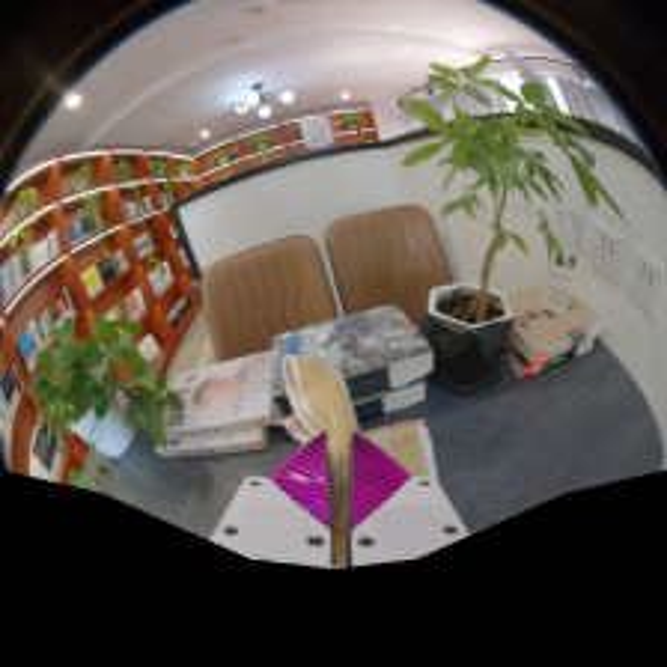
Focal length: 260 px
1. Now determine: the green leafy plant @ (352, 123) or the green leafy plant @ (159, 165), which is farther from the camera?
The green leafy plant @ (352, 123).
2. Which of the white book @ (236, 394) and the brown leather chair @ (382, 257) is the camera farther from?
The brown leather chair.
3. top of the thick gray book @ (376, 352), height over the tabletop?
Approximately 8.6 cm.
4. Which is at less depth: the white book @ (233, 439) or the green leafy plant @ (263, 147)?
The white book.
